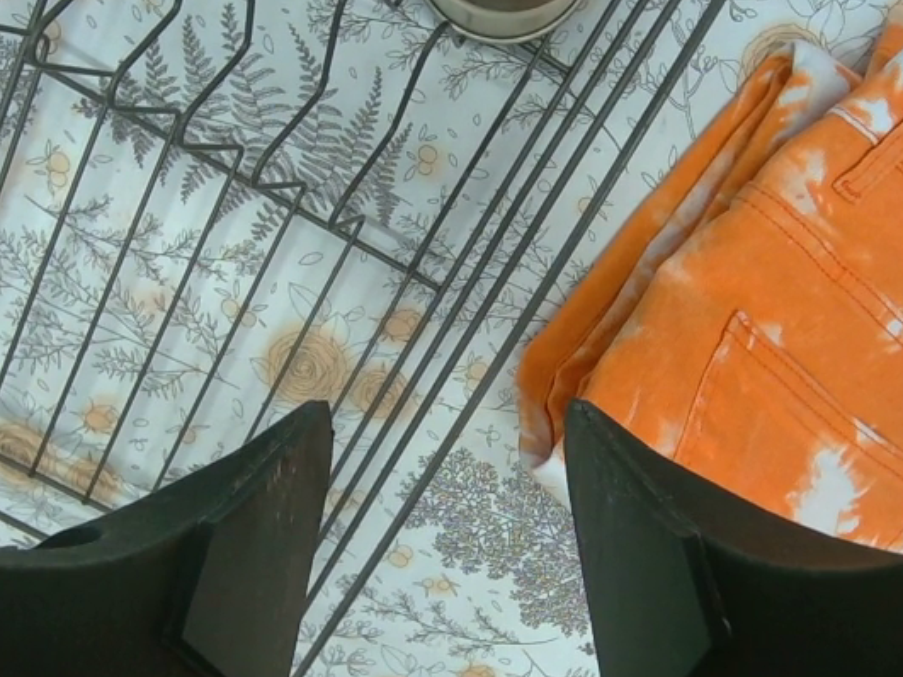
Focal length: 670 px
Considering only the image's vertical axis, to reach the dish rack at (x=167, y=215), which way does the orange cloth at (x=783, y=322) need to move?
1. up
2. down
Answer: 1.
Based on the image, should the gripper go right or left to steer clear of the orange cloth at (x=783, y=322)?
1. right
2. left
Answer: 2.
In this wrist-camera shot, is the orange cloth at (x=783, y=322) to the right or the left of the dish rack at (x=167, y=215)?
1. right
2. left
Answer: 1.
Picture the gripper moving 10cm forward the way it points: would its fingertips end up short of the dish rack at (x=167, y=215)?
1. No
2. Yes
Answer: 2.
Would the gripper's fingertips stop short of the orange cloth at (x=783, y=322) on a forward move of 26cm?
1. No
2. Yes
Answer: 1.
